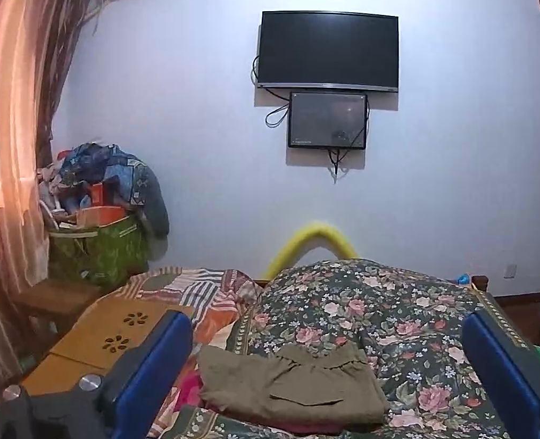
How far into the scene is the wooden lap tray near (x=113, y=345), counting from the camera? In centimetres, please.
The wooden lap tray near (x=113, y=345) sits about 74.3 centimetres away.
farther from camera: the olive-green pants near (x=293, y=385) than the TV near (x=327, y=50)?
no
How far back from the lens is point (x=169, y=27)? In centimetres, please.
Its depth is about 164.8 centimetres.
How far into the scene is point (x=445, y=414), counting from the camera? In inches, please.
Close to 16.5 inches.
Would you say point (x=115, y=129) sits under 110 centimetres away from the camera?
no
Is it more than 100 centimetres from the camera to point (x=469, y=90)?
yes
